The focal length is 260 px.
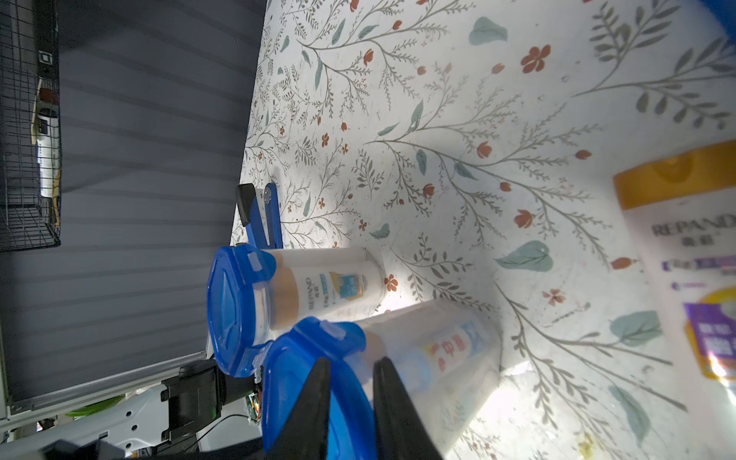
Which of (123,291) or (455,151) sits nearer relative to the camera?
(455,151)

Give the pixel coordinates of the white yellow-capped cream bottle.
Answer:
[685,254]

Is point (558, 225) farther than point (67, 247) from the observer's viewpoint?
No

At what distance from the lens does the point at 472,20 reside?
0.207 m

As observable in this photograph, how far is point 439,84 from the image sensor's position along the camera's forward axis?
0.748 feet

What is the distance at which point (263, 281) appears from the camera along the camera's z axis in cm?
17.4

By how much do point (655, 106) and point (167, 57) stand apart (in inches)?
25.72

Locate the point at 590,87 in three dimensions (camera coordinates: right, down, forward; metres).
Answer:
(0.142, -0.078, 0.156)

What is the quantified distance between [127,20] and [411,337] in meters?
0.627

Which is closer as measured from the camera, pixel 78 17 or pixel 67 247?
pixel 78 17

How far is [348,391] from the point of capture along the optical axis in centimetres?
9.1

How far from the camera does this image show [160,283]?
0.621m

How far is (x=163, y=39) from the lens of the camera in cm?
46.4

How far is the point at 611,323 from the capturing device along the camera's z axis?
5.83 inches

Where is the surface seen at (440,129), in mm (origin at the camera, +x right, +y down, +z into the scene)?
(74, -79, 227)

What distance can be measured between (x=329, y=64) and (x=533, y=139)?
0.274m

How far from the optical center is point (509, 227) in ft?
0.613
